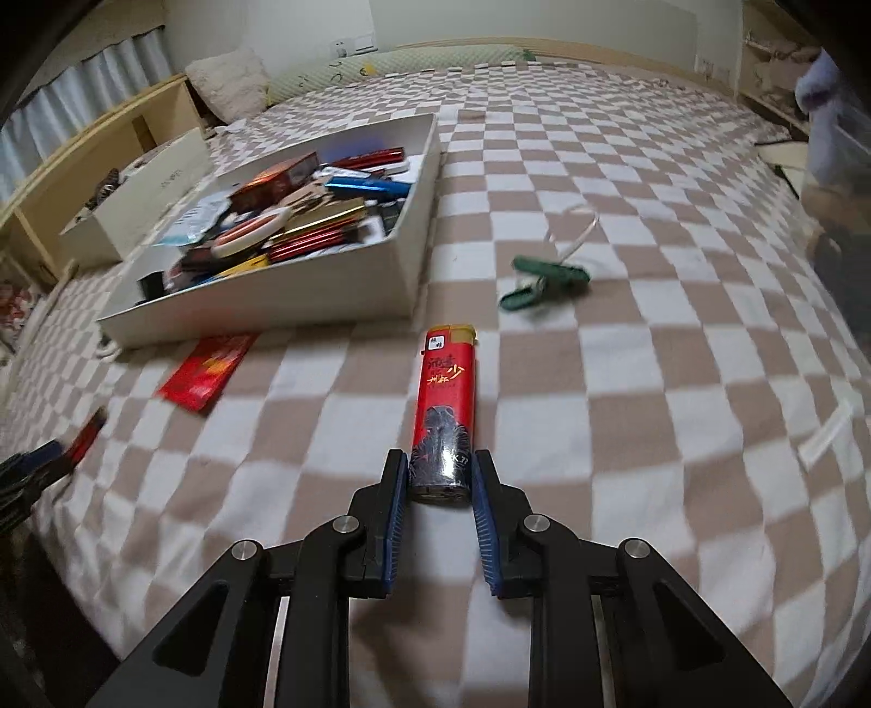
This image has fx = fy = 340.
Query: Width across the red printed lighter at 440,468, please. Answer in centimeters.
Result: 2.1 centimetres.
